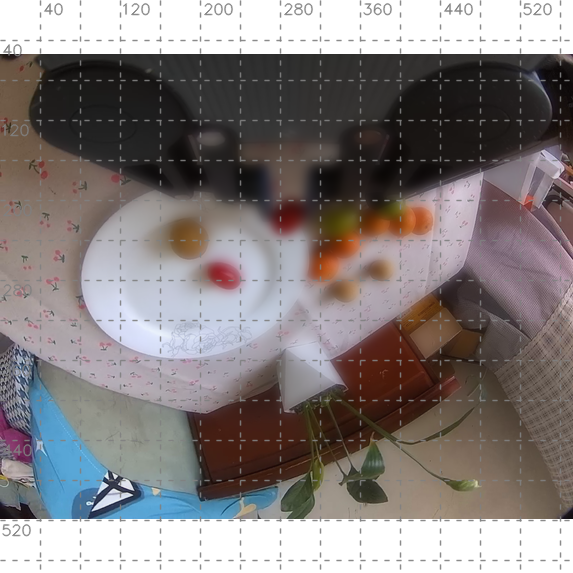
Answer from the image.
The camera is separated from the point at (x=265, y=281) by 25.3 centimetres.
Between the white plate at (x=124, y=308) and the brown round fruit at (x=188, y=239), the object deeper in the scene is the white plate.
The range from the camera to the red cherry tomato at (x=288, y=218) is 13.8 centimetres.
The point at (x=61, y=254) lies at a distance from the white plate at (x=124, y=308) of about 7.8 centimetres.
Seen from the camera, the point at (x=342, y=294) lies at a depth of 29.6 centimetres.
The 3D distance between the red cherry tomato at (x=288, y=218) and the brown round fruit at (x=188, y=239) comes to 7.1 centimetres.
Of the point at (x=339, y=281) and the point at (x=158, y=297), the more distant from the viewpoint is the point at (x=339, y=281).
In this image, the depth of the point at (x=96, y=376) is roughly 25.4 centimetres.
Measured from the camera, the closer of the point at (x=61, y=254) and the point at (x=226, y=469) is the point at (x=61, y=254).
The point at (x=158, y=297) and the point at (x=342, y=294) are 19.3 centimetres apart.
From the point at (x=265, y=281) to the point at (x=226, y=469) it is 37.1 centimetres.
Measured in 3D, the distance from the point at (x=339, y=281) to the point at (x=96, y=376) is 32.7 centimetres.
